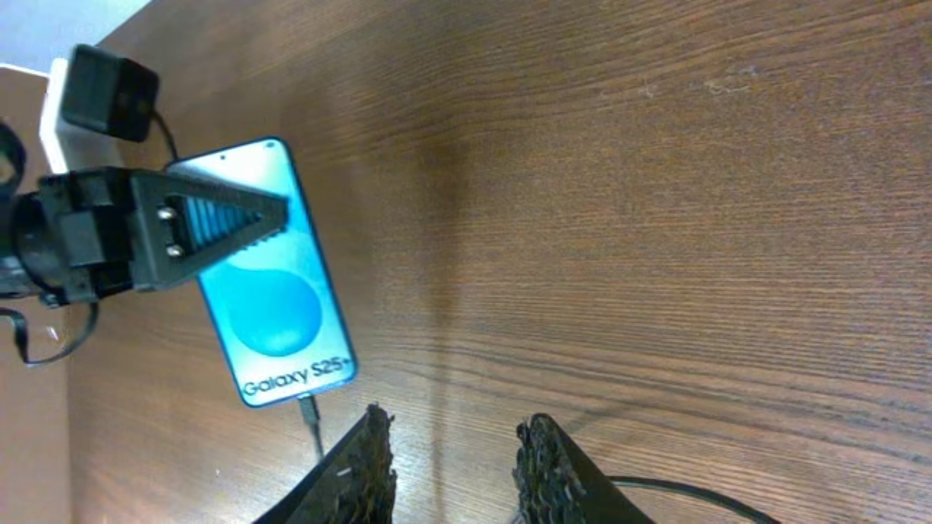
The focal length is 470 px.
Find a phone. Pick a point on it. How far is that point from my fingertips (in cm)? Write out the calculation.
Where the fingertips would meet: pixel (460, 433), depth ≈ 9.5 cm
Phone: pixel (267, 288), depth ≈ 27.9 cm
Forward = object depth − fingertip depth = 27.9 − 9.5 = 18.4 cm
Right of the fingertips ≈ -11.5 cm
Down from the fingertips ≈ -1.8 cm
Straight-line distance = √(forward² + right² + down²) = √(18.4² + (-11.5)² + (-1.8)²) = 21.8 cm
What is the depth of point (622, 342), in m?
0.251
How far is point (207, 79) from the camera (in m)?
0.504
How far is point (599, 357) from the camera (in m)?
0.258
